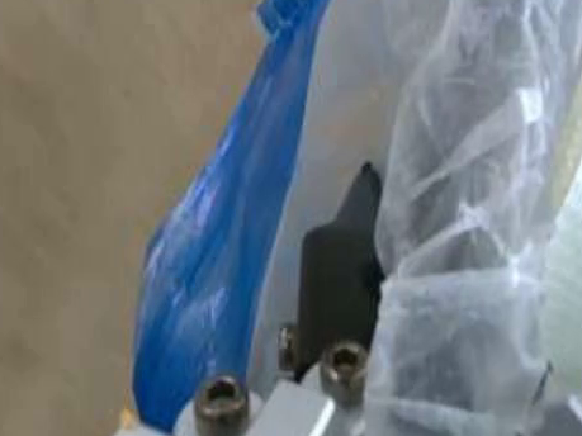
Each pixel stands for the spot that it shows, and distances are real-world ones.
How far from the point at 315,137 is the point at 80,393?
292 mm

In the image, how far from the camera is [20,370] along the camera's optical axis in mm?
389

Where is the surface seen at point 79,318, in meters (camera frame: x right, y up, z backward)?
(-0.134, -0.048, -0.408)

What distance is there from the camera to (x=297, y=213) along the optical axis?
0.517ft

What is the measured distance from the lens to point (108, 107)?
45.5cm

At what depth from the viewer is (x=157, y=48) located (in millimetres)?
480

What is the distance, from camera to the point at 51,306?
0.405 m

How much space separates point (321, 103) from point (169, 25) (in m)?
0.362

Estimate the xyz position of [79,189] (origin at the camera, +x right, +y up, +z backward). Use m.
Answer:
(-0.142, 0.015, -0.432)

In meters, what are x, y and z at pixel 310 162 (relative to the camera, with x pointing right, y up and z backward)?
(0.006, 0.011, -0.156)

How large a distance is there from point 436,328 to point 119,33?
424 millimetres

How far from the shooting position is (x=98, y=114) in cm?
45.2

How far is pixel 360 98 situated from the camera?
141 millimetres

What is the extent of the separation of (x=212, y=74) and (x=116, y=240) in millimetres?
126

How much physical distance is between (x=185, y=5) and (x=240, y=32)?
0.045 metres

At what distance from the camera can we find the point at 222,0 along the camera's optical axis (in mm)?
510

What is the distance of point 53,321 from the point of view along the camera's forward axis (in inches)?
15.85
